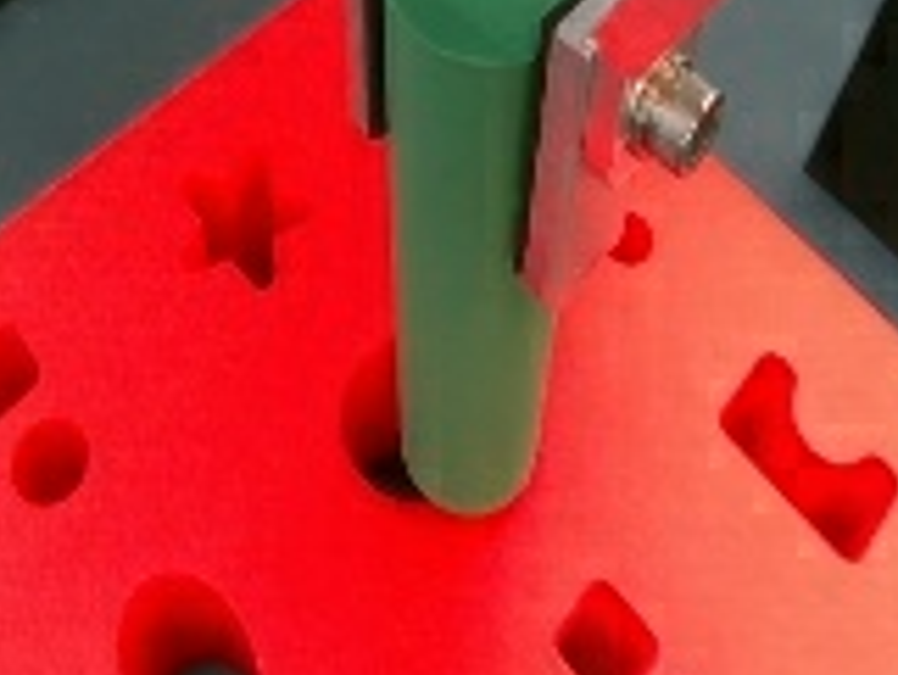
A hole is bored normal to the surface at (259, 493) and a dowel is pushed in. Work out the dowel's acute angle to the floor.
90 degrees
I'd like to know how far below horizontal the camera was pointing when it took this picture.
58 degrees
